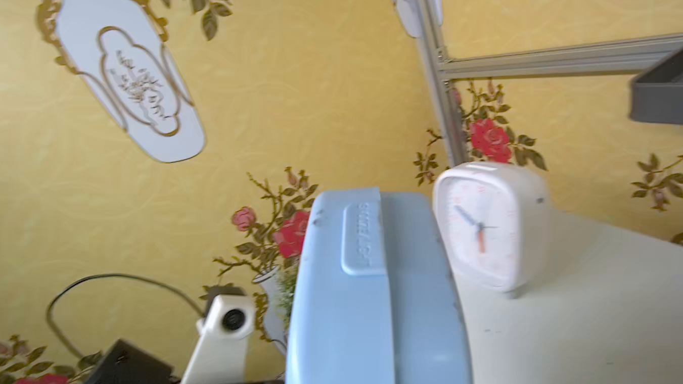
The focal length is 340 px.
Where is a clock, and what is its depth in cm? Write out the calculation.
Pixel: (490, 197)
Endpoints: (492, 162), (492, 288)
Span in pixels = 288 − 162 = 126 px
Physical span ≈ 9.9 cm
Depth = focal length × physical span / span in pixels = 340 × 9.9 / 126 = 26.7 cm
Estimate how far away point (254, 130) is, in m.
0.670
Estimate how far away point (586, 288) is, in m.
0.263
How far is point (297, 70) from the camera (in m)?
0.679
